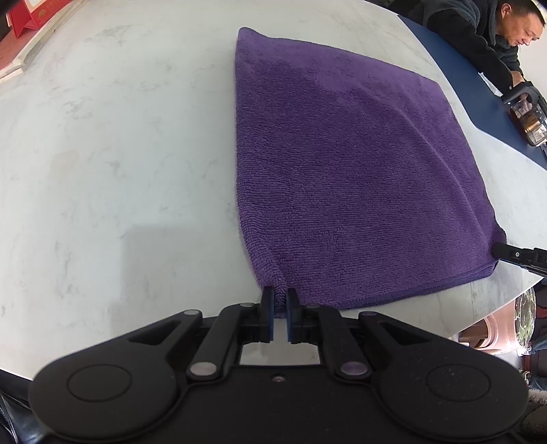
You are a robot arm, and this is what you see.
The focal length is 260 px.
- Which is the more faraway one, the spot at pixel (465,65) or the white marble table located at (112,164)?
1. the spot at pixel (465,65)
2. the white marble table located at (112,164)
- 1
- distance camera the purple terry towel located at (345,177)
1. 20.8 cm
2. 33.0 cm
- 1
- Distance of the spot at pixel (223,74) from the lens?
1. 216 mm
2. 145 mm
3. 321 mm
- 1
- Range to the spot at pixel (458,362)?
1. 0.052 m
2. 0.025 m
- 1
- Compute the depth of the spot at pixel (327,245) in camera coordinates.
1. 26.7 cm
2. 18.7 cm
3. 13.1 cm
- 2
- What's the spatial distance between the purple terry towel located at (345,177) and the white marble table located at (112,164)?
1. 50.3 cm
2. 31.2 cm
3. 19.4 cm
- 3
